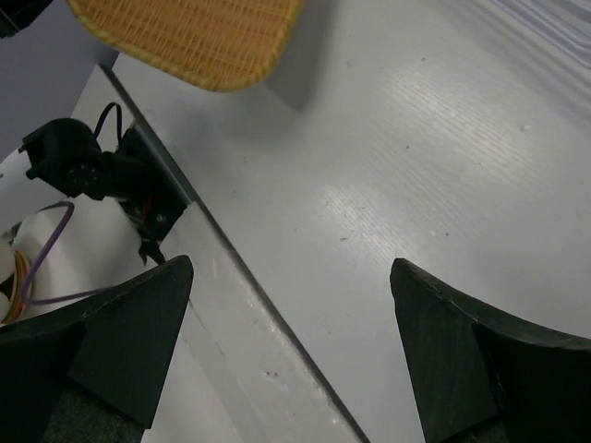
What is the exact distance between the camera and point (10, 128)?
2.151 feet

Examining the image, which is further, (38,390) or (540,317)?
(540,317)

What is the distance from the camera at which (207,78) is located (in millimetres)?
331

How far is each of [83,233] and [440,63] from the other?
0.638m

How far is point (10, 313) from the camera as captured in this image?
0.714m

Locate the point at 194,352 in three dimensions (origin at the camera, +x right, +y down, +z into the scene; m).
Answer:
(-0.139, 0.169, 0.461)

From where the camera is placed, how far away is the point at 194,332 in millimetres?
463

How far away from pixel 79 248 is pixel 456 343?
722 millimetres

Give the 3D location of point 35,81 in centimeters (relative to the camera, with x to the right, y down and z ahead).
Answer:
(-47.0, -24.3, 63.0)

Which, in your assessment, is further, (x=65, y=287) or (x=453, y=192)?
(x=65, y=287)

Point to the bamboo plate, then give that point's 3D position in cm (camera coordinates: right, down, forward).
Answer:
[185,32], at (-11.7, -18.5, 35.6)

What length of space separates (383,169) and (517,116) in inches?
4.46

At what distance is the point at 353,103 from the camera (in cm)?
36.0

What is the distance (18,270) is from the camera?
728 millimetres

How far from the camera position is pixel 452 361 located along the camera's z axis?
0.281ft

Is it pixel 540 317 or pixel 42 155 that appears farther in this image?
pixel 42 155

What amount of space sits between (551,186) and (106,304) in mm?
290

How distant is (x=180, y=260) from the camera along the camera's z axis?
0.139 m
